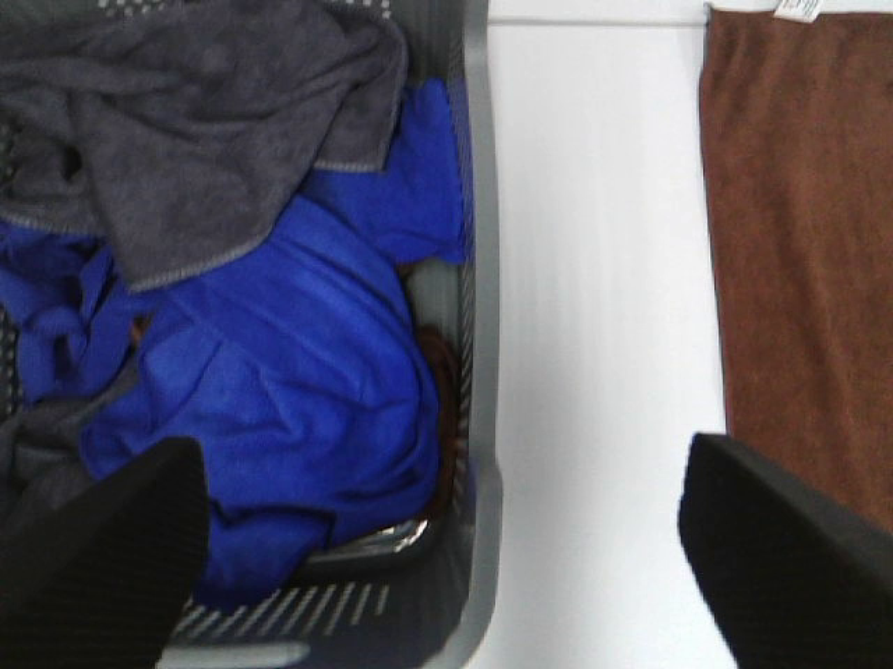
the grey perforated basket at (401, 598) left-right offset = Left: 0.018 meters.
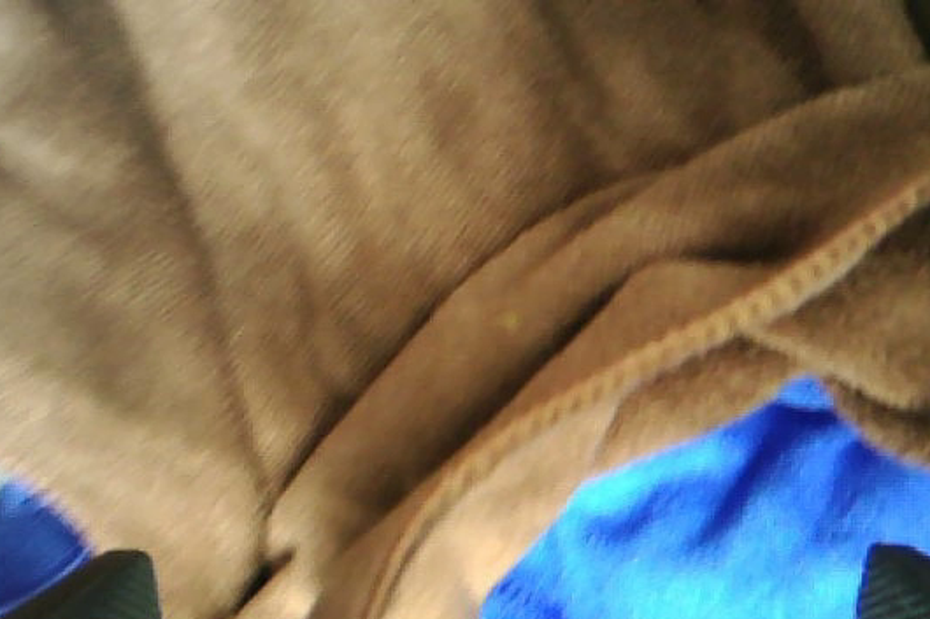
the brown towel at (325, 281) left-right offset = Left: 0.030 meters.
